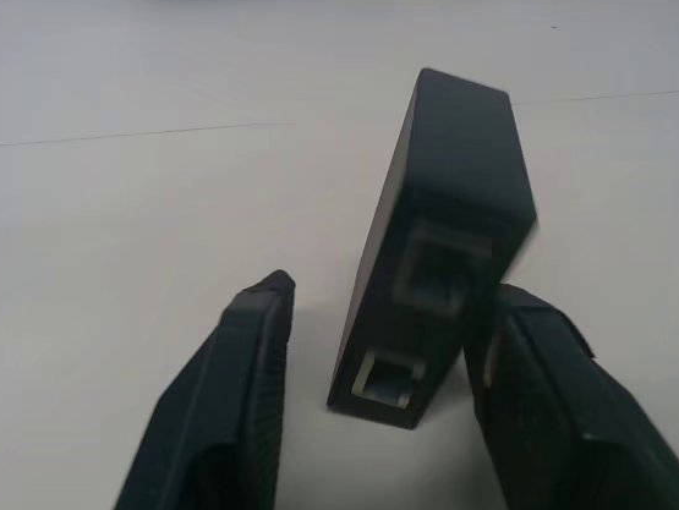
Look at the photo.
How far does the camera sit from the small black box seen at (439, 241) (centimeters)? Round it.
Somewhere near 7 centimetres.

How far does the camera sit from the spot at (187, 372) (centimeters)? Round it.
Somewhere near 7 centimetres.

How far does the camera sit from the spot at (233, 318) (centimeters)? Round it.
Somewhere near 8 centimetres.

How far does the camera sit from the spot at (395, 214) (centimeters)? Round it.
Somewhere near 7 centimetres.

How far does the camera sit from the spot at (442, 198) (centimeters)? Round it.
Somewhere near 7 centimetres.

How far does the camera sit from the spot at (428, 262) (centimeters)? Round it.
Somewhere near 8 centimetres.

Give the depth of the spot at (329, 460) relative to the camera. I need it in centimeters. Round it.
It's about 9 centimetres away.

From the camera, how far is the spot at (388, 308) (centimeters)? Round it.
It's 8 centimetres away.

